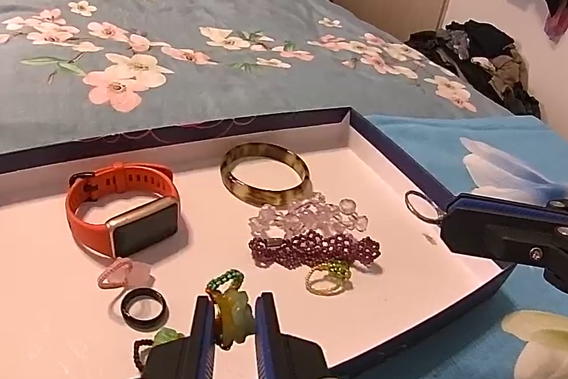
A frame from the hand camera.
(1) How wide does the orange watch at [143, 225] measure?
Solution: about 6.2 centimetres
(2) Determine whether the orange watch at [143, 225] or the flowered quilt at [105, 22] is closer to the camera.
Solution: the orange watch
